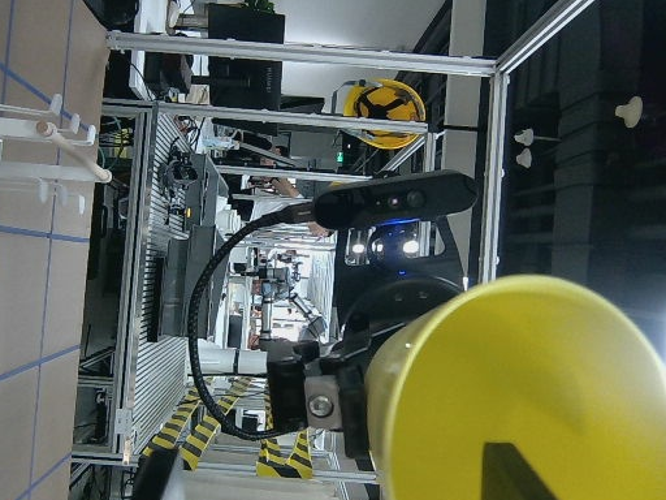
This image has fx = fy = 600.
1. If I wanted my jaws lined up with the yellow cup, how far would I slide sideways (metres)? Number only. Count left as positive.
-0.074
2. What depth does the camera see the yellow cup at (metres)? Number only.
0.210
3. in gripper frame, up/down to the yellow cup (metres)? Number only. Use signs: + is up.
+0.013
